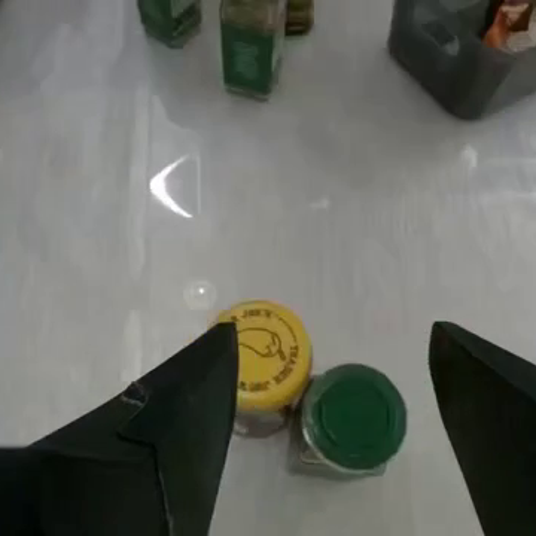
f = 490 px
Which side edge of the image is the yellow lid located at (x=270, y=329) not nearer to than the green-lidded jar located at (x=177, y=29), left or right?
left
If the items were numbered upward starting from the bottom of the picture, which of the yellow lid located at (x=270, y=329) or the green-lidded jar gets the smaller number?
the yellow lid
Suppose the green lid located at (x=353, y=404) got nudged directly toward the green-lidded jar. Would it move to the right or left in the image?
left
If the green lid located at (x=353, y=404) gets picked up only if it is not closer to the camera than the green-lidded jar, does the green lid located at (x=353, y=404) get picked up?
no
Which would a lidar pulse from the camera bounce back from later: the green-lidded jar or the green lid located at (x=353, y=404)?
the green-lidded jar
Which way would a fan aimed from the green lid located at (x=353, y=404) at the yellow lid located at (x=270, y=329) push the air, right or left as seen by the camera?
left
